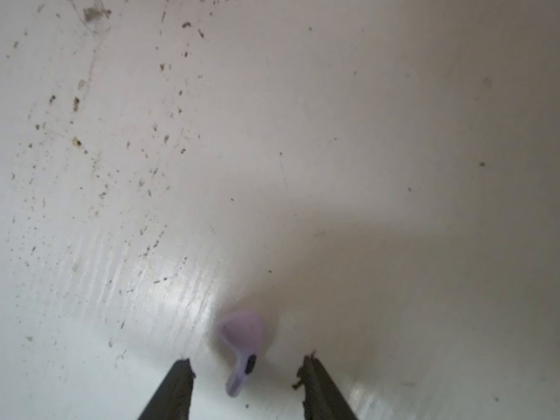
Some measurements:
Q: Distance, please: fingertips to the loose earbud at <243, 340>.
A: 0.012 m in a straight line.
